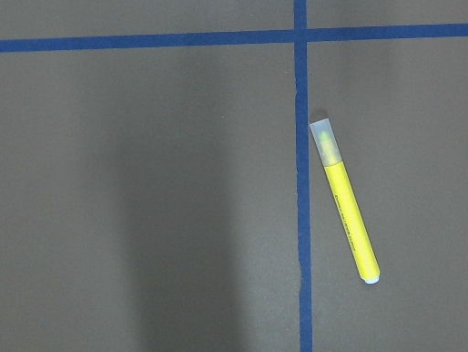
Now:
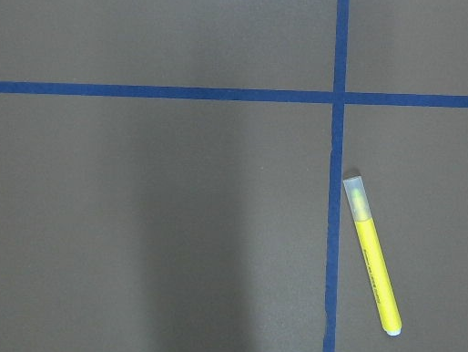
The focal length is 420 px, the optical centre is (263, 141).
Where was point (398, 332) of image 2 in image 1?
[376, 280]
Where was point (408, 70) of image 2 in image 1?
[373, 0]
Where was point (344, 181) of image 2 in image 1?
[311, 125]
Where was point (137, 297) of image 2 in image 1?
[101, 261]
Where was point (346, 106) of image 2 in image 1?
[308, 44]
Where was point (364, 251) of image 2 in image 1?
[336, 197]
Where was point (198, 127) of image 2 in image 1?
[152, 77]
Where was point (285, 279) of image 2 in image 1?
[255, 232]
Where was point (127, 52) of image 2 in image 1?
[71, 1]
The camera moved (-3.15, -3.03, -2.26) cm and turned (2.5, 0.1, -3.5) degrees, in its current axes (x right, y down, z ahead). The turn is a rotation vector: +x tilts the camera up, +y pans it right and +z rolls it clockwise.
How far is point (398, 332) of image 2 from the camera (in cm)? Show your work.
In image 1: (376, 280)
Lens distortion: small
Without the rotation = (376, 280) rotated by (-2.5, -0.1, 3.5) degrees = (368, 307)
Parallax in x = 368 - 398 = -30 px
Pixels from centre = 368 - 263 = 105 px
Depth = (focal length * move right - pixels from centre * move ahead) / parallax = (420 * (-3.15) - 105 * (-2.26)) / (-30) = (-1323 - (-237.3)) / (-30) = -1085.7 / (-30) = 36.2 cm
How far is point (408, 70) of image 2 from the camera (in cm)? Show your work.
In image 1: (373, 0)
Lens distortion: small
Without the rotation = (373, 0) rotated by (-2.5, -0.1, 3.5) degrees = (379, 27)
Parallax in y = 27 - 70 = -43 px
Pixels from centre = 27 - 141 = -114 px
Depth = (focal length * move down - pixels from centre * move ahead) / parallax = (420 * (-3.03) - (-114) * (-2.26)) / (-43) = (-1272.6 - 257.64) / (-43) = -1530.24 / (-43) = 35.6 cm
